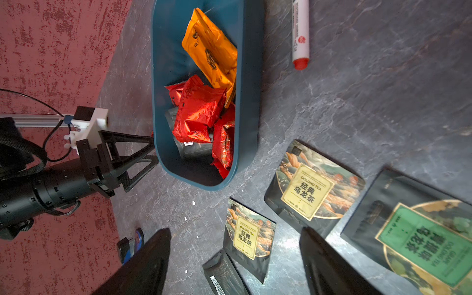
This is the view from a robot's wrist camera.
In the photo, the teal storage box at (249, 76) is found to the right of the gripper.
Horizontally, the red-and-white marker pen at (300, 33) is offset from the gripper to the right.
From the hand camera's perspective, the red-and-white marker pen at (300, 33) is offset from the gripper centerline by 106 mm up.
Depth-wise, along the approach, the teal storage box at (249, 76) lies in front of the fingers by 117 mm.
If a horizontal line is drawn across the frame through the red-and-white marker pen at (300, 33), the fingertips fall below it.
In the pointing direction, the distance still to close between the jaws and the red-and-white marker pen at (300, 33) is 133 mm.
